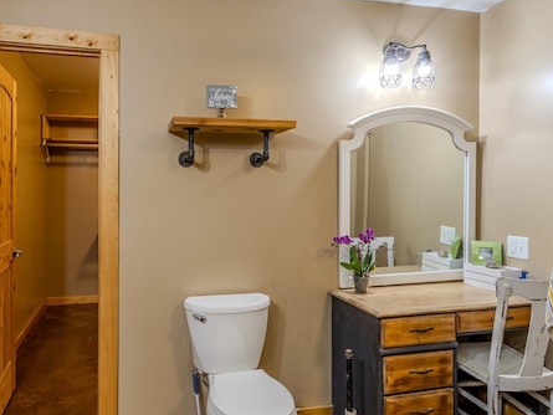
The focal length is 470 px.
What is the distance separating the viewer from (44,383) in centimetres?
318

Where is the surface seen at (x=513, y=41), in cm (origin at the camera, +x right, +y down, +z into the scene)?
(136, -95, 270)

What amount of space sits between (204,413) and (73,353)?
1.75 m

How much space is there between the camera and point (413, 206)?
286 centimetres

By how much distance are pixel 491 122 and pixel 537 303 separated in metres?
1.28

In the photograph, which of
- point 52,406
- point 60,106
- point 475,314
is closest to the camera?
point 475,314

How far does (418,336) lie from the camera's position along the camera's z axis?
221 centimetres

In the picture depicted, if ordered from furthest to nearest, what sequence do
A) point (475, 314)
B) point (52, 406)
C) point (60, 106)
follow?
point (60, 106) > point (52, 406) > point (475, 314)

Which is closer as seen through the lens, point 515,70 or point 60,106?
point 515,70

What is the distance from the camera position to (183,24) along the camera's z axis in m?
2.47

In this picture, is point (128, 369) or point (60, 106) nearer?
point (128, 369)

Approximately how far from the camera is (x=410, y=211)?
285cm

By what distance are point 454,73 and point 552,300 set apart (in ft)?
6.95

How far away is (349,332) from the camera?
2486 mm

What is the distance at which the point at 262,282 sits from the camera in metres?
2.61

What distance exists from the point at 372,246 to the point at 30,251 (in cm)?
326

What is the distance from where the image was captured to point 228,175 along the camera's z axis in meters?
2.55

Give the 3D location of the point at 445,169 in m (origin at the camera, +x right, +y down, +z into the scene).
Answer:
(1.05, -0.23, 2.91)

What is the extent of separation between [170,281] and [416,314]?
1257 mm

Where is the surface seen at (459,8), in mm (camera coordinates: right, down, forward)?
(1114, -1214, 2873)

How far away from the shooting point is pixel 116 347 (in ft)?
7.84

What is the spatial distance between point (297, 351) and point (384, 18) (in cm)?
201

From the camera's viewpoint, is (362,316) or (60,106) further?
(60,106)
